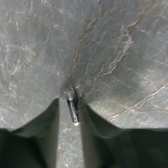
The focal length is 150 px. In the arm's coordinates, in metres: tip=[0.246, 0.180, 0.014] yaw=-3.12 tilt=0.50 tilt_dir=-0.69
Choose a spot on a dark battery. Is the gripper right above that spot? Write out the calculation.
Dark battery: pixel (71, 106)
Going straight down, the gripper lands at: (69, 101)
Error right in the image ≈ 0.002 m
Error up in the image ≈ -0.006 m
Image right, in the arm's axes = (cos(yaw), sin(yaw)) = (cos(-3.12), sin(-3.12)) = (-1.000, -0.022)
Image up, in the arm's axes = (-sin(yaw), cos(yaw)) = (0.022, -1.000)
Move = error right * image right + error up * image up = 0.002 * (-1.000, -0.022) + (-0.006) * (0.022, -1.000) = (-0.002, 0.006) m
New position = tip + move = (0.246, 0.180) + (-0.002, 0.006) = (0.244, 0.186) m
Length of the move = sqrt((-0.002)^2 + 0.006^2) = 0.006 m
Lined up (within 0.02 m)? 0.006 < 0.02, so yes
